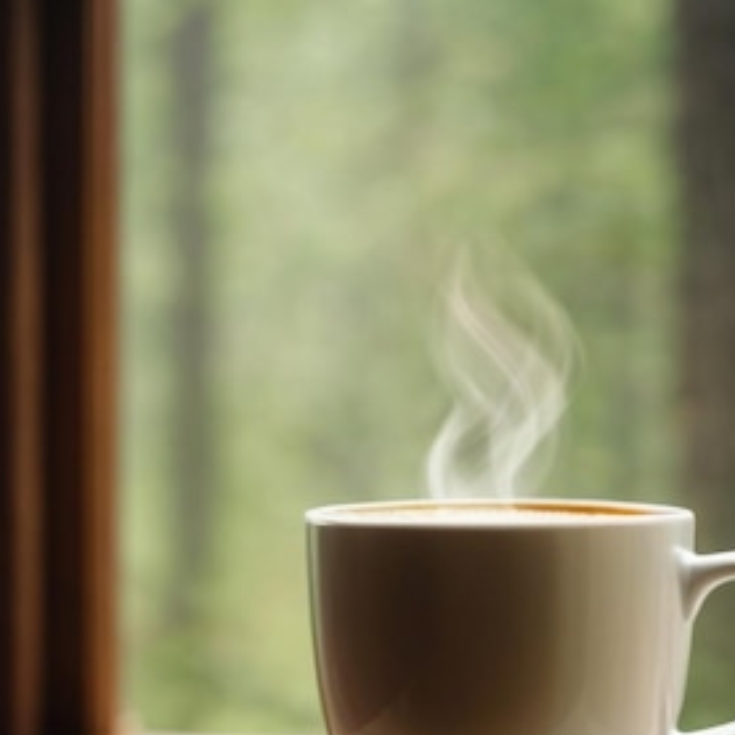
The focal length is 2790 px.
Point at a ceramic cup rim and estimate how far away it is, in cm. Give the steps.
Location: (494, 513)
Edge pixels: (306, 516), (691, 513)
Size in pixels = √((691 − 306)² + (516 − 513)²) = 385 px
True size ≈ 8.9 cm
Depth = focal length × true size / size in pixels = 2790 × 8.9 / 385 = 64.5 cm
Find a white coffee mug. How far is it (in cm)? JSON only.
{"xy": [518, 691], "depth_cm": 60.0}
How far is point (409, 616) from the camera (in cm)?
60.1
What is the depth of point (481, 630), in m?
0.597
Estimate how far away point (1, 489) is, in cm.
80.6
